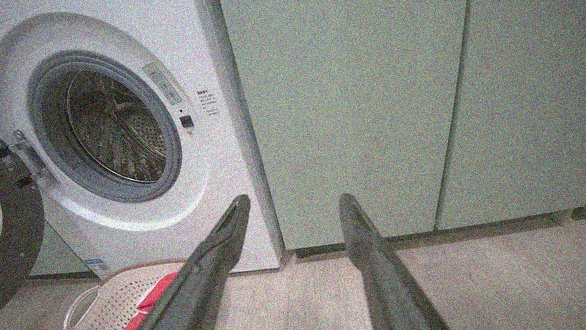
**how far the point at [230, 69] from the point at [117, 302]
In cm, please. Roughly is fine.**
around 70 cm

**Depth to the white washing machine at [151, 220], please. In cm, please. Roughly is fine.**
around 61 cm

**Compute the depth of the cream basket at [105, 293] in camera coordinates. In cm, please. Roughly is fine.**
around 59 cm

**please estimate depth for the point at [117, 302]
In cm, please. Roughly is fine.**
around 61 cm

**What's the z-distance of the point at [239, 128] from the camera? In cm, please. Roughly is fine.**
around 48 cm

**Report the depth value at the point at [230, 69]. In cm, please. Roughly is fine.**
around 43 cm

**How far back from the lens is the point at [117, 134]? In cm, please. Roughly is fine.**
around 62 cm

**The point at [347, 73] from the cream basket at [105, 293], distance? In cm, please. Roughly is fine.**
around 82 cm

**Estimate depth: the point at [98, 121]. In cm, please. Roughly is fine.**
around 59 cm

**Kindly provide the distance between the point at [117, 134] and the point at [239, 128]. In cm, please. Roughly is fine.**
around 41 cm

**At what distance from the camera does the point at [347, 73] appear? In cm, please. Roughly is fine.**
around 43 cm

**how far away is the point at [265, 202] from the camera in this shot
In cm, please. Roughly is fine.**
around 58 cm

